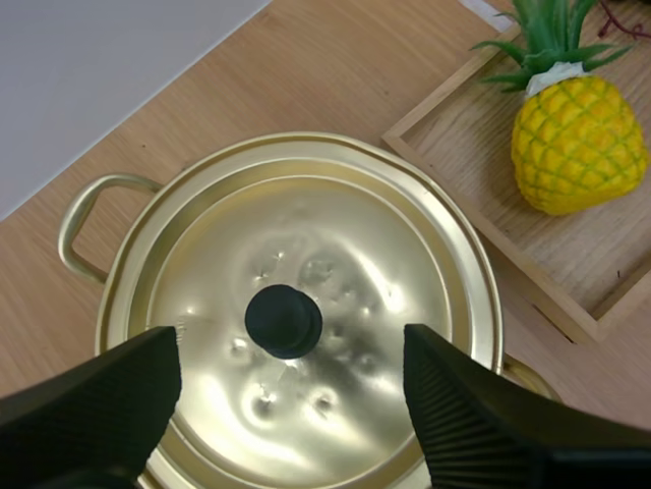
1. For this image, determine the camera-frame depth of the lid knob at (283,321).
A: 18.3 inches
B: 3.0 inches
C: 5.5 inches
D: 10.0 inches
C
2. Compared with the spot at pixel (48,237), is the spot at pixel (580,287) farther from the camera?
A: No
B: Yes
A
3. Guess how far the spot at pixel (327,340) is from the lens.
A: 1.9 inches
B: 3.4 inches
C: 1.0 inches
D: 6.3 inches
D
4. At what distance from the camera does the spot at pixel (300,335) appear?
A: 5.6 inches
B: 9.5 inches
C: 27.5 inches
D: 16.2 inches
A
